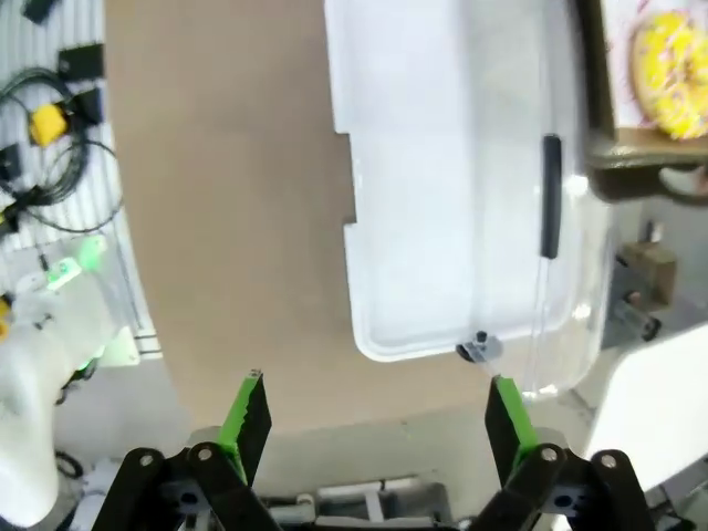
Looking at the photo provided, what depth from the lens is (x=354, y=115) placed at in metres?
0.41

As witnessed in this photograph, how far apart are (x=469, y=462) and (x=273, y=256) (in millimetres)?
1562

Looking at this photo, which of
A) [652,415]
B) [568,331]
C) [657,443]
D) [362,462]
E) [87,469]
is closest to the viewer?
[568,331]

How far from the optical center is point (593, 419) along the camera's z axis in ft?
2.27

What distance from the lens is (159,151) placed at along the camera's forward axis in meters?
0.40

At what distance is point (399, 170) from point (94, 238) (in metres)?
0.49

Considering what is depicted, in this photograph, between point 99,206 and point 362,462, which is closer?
point 99,206

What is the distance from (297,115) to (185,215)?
0.555 feet

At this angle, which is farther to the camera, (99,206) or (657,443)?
(657,443)

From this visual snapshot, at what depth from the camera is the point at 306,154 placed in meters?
0.42

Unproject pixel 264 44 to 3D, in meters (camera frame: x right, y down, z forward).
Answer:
(-0.096, -0.246, 0.371)

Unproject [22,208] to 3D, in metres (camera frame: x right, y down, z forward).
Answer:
(-0.543, -0.108, 0.485)

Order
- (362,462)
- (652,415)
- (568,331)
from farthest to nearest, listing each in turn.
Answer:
(362,462), (652,415), (568,331)

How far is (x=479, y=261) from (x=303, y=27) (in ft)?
1.13

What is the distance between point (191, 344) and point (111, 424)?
1.68 meters

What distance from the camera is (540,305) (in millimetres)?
316

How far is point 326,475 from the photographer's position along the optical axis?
1547mm

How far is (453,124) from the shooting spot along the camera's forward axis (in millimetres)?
420

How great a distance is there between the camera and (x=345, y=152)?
42.6 cm

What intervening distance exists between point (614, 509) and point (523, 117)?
0.45 metres

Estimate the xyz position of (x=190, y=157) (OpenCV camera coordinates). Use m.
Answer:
(-0.182, -0.130, 0.405)

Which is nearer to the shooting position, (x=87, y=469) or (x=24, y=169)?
(x=24, y=169)

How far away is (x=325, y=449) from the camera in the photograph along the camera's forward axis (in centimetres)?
149.0
